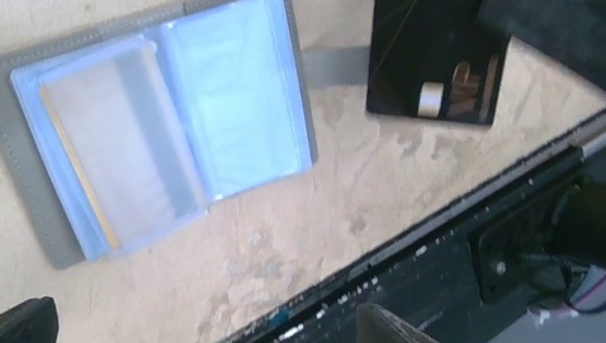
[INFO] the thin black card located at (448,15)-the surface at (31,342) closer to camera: the surface at (31,342)
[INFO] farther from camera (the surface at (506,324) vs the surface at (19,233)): the surface at (506,324)
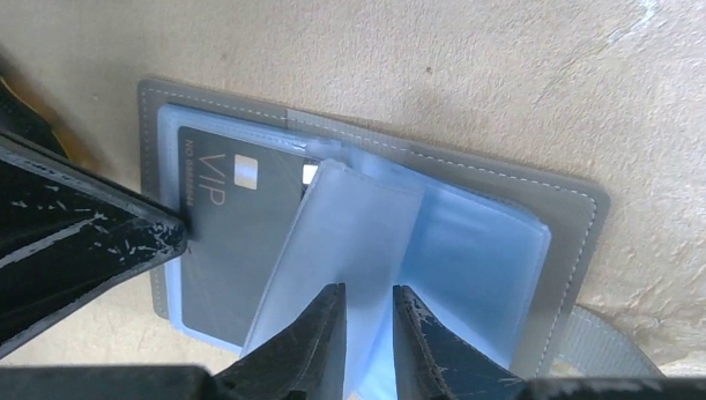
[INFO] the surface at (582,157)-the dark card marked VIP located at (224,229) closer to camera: the surface at (582,157)
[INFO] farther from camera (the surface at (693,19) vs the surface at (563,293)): the surface at (563,293)
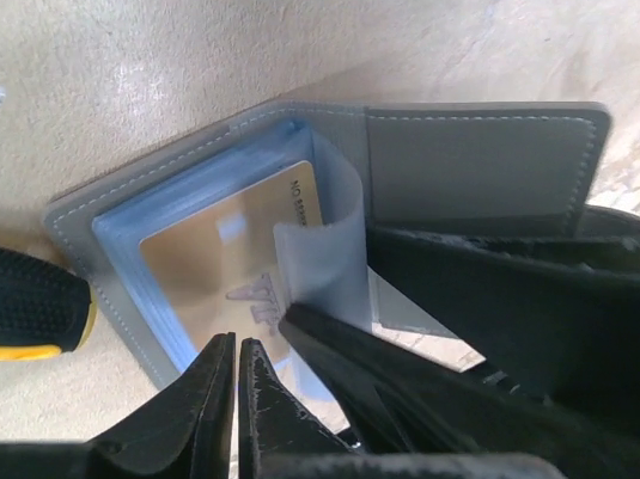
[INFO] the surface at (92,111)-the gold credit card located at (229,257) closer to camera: the surface at (92,111)
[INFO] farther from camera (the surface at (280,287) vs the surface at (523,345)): the surface at (280,287)
